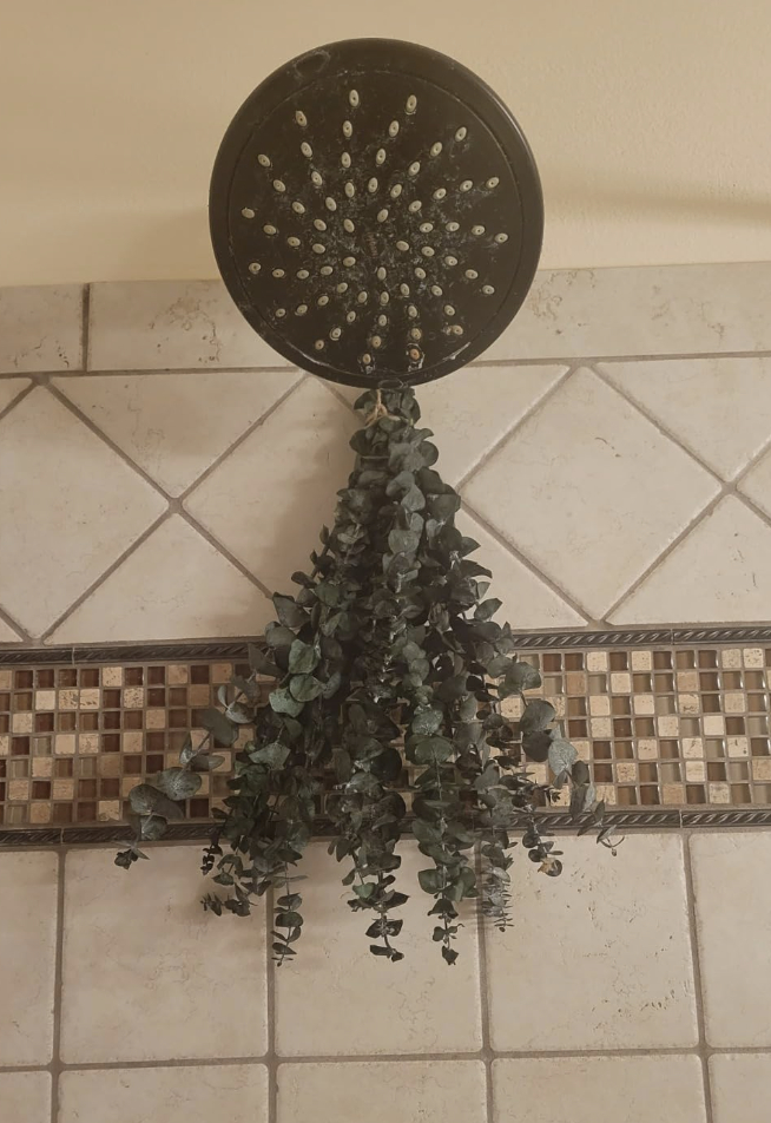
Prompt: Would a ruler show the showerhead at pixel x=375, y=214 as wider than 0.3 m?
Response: no

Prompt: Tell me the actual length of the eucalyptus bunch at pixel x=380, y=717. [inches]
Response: I'd guess 12.0 in.

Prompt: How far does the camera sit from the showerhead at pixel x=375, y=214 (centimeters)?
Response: Maybe 66.5 cm.

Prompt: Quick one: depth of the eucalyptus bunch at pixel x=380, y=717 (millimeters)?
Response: 726 mm, roughly.

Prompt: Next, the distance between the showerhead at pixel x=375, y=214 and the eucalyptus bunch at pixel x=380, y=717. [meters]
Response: Around 0.267 m.

